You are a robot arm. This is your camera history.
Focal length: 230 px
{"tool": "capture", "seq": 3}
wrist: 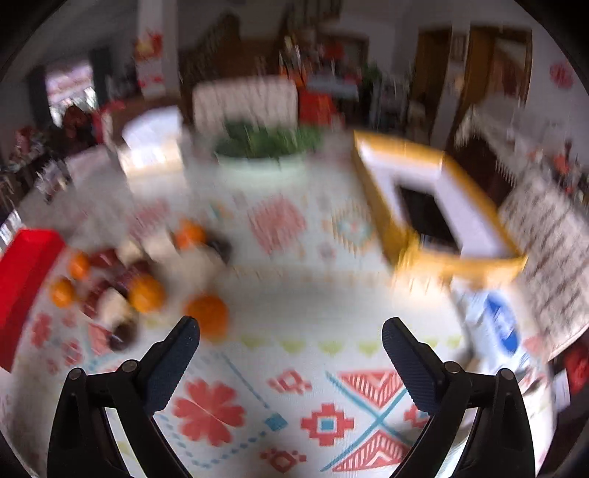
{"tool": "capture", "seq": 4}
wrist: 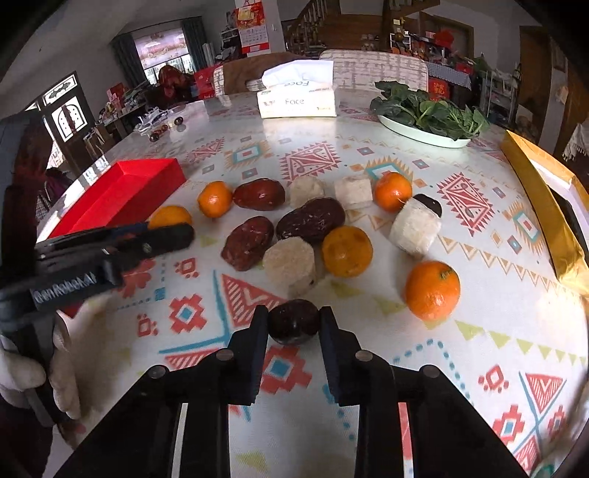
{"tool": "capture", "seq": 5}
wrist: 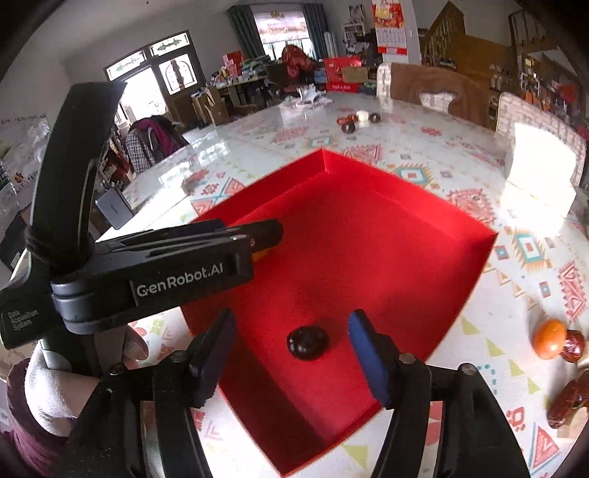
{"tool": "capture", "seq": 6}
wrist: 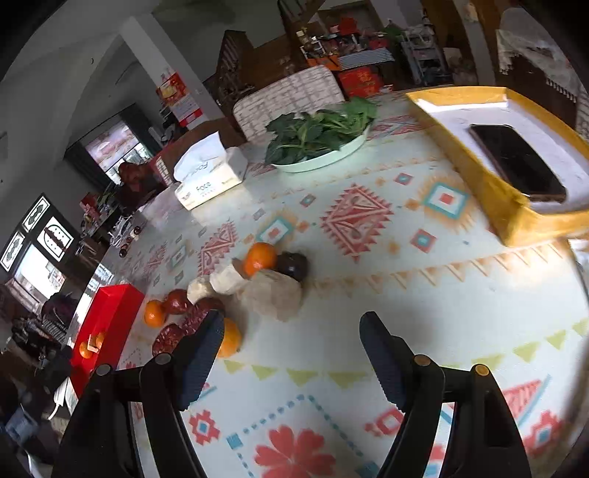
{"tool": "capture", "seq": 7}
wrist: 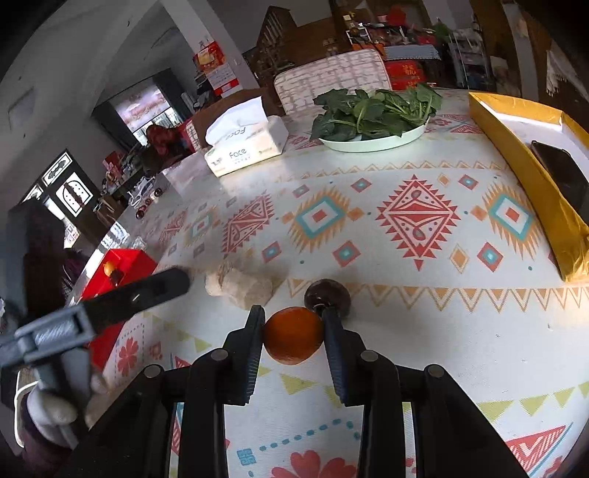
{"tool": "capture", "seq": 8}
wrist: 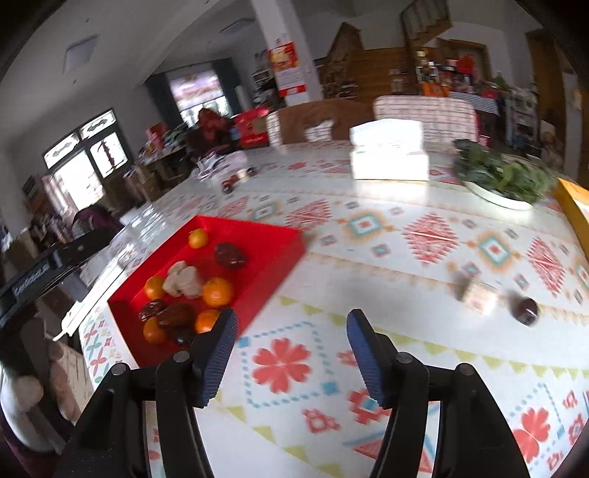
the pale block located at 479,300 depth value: 0.140 m.
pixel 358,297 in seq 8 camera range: 0.211 m.
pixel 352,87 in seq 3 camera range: 2.044 m.
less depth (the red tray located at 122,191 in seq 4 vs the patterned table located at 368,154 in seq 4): The patterned table.
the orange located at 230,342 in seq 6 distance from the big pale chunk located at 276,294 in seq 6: 0.053 m.
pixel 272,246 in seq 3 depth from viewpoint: 0.236 m.
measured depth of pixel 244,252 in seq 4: 0.145 m.
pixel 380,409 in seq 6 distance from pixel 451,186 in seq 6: 0.200 m.
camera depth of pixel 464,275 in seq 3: 0.191 m.
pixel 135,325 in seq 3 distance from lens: 0.164 m.
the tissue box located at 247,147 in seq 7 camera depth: 0.340 m.
